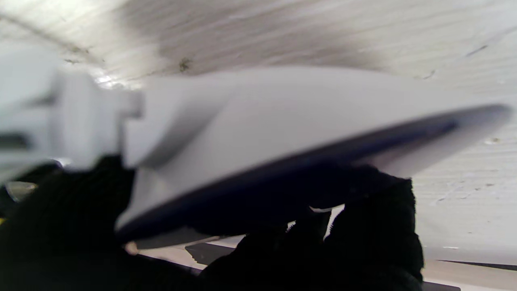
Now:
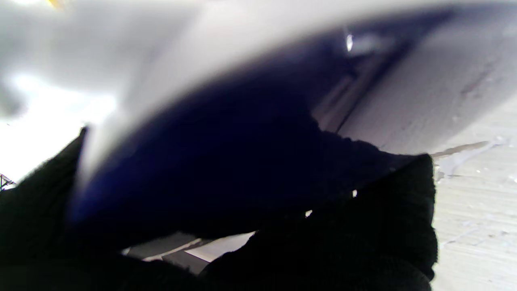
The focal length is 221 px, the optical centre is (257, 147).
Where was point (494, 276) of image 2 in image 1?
[491, 217]
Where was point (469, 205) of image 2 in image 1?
[447, 169]
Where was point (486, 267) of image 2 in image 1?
[481, 213]
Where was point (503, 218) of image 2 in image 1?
[484, 173]
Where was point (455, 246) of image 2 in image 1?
[446, 202]
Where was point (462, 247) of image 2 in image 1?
[453, 201]
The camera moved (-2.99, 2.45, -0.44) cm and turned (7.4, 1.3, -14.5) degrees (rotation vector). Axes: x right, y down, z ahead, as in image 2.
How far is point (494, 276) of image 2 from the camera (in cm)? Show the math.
Match in image 1: (491, 217)
Lens distortion: too large to triangulate
Estimated depth ≈ 19.3 cm
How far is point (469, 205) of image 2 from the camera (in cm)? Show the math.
Match in image 1: (447, 169)
Lens distortion: small
Without the rotation = (447, 169) rotated by (-7.4, -1.3, 14.5) degrees = (430, 245)
Disparity in y = 245 - 205 = 40 px
Pixels from centre = 245 - 147 = 98 px
Depth = (focal length * move down - pixels from centre * move ahead) / disparity = (221 * 2.45 - 98 * (-0.44)) / 40 = (541.45 - (-43.12)) / 40 = 584.57 / 40 = 14.6 cm
